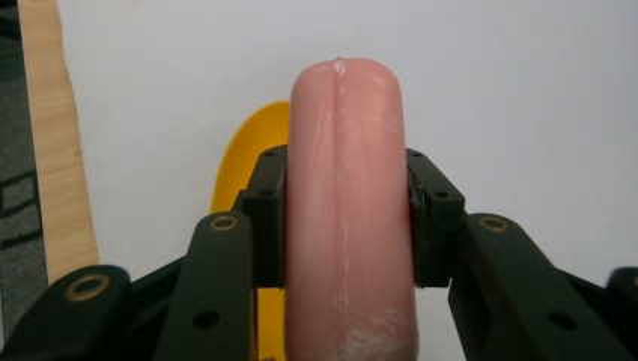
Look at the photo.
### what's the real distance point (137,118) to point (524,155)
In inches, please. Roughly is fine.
10 inches.

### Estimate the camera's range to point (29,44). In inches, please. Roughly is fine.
10 inches.

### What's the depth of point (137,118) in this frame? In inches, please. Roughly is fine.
9 inches.

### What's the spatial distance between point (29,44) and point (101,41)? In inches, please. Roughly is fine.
3 inches.

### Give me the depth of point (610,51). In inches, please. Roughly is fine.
10 inches.

